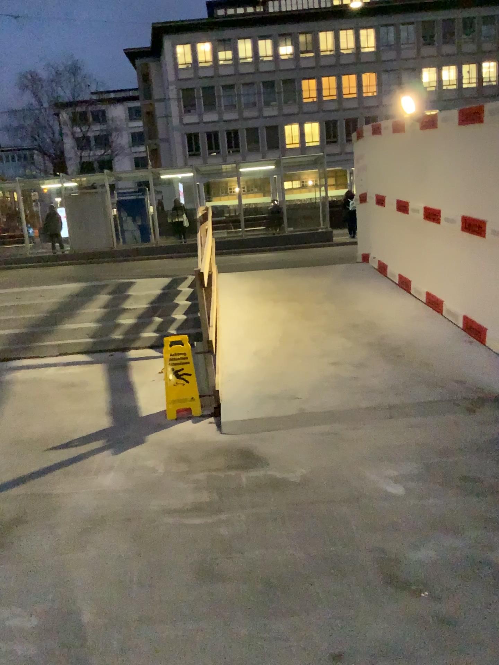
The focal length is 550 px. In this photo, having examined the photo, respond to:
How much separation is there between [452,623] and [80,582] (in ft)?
4.93

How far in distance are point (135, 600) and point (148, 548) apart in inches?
13.6

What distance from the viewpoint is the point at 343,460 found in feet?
10.8

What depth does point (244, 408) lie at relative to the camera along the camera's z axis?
13.6 feet

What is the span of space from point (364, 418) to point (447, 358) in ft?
4.59

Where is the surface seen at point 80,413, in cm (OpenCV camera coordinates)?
(-140, 73, 458)

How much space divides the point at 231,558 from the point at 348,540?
54 cm

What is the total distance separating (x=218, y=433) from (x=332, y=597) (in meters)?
1.78

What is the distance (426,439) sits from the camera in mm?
3484

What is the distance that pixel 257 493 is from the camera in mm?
2990

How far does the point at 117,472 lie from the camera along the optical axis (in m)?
3.37

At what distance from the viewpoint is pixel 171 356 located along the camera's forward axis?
4.49 metres

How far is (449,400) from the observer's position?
13.3 feet

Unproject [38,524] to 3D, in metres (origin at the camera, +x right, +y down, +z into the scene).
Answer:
(-1.08, 1.03, 2.85)

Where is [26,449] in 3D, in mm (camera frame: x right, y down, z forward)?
(-1569, 877, 3881)

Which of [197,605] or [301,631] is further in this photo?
[197,605]

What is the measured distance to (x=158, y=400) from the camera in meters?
4.72

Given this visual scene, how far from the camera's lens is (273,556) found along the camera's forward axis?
2430 mm

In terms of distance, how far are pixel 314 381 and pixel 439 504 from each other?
6.28ft
